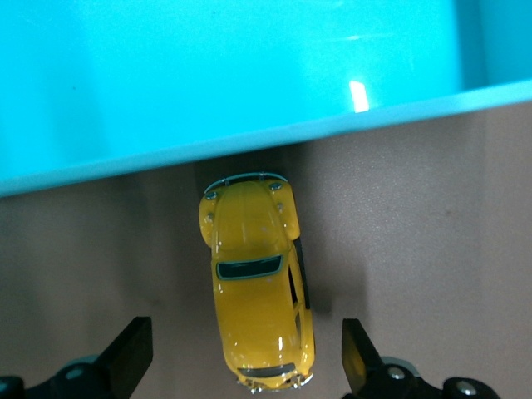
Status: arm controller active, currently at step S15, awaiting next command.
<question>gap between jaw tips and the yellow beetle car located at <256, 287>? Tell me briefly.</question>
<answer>Something like 3.7 centimeters.</answer>
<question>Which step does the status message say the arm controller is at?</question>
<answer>The arm controller is at step S15.</answer>
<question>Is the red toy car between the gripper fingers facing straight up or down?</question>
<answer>The toy car is yellow, not red.</answer>
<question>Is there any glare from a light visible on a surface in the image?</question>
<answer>Yes, a bright reflection on the blue plastic.</answer>
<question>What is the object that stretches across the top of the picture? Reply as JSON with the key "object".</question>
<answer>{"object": "blue plastic bin"}</answer>
